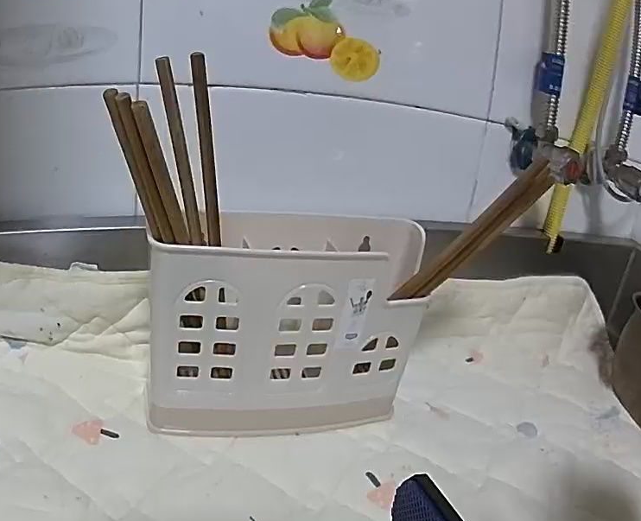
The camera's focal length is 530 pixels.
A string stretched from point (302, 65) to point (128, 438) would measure 31.5 cm.
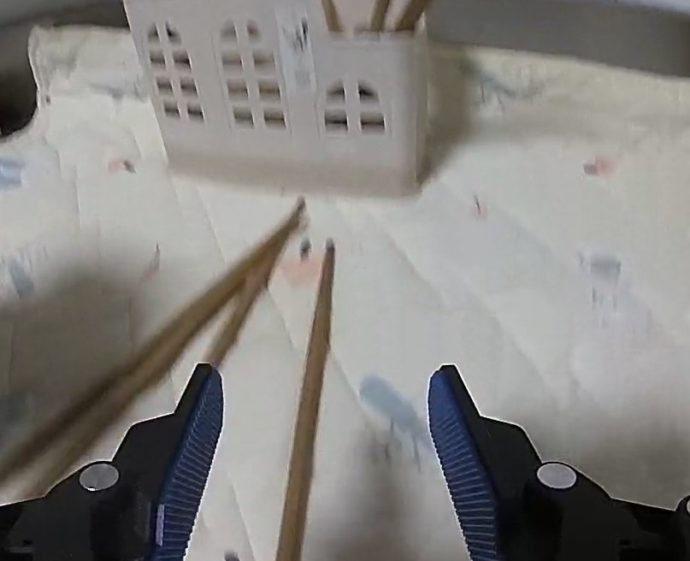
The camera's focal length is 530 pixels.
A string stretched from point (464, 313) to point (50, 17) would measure 48.6 cm.
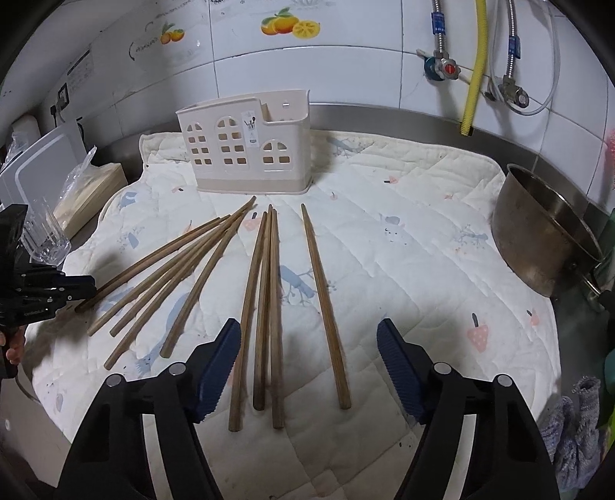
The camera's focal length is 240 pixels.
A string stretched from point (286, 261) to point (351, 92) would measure 30.8 cm.
